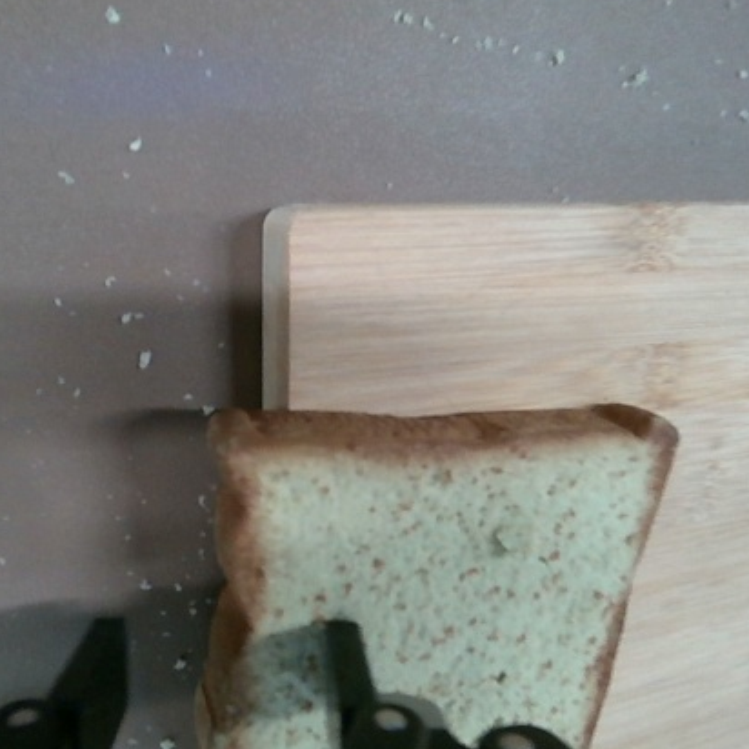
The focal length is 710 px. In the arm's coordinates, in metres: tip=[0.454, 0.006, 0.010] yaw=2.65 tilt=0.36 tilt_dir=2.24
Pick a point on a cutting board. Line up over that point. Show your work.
Cutting board: pixel (562, 313)
Where the gripper would land: (227, 661)
Gap right in the picture ≈ 0.087 m
Gap up in the picture ≈ 0.077 m
Picture right, in the arm's axes = (cos(yaw), sin(yaw)) = (cos(2.65), sin(2.65)) = (-0.882, 0.472)
Picture up, in the arm's axes = (-sin(yaw), cos(yaw)) = (-0.472, -0.882)
Move = gap right × picture right + gap up × picture up = 0.087 × (-0.882, 0.472) + 0.077 × (-0.472, -0.882) = (-0.113, -0.027) m
Target = tip + move = (0.454, 0.006) + (-0.113, -0.027) = (0.341, -0.021) m
Distance to move = √((-0.113)² + (-0.027)²) = 0.116 m
Lined up before moving (within 0.02 m)? 0.116 ≥ 0.02, so no
